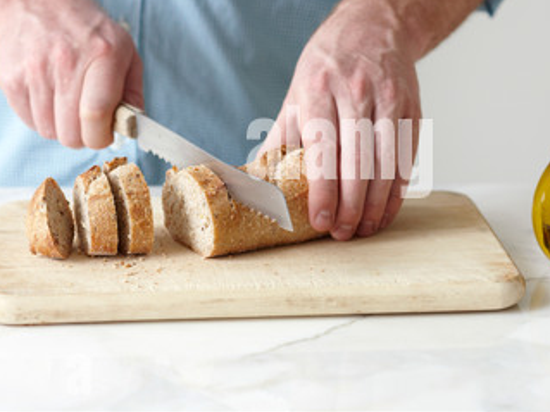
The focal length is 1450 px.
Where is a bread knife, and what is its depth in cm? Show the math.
Pixel: (200, 157)
Edge pixels: (116, 112), (290, 214)
Apparent size = sqrt((290 - 116)**2 + (214 - 112)**2) = 202 px
Real size ~ 15.9 cm
Distance = focal length * real size / apparent size = 1450 * 15.9 / 202 = 114.1 cm
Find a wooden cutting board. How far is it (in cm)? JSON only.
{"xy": [256, 281], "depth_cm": 106.0}
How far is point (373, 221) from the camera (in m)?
1.155
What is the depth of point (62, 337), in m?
1.015
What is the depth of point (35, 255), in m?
1.107
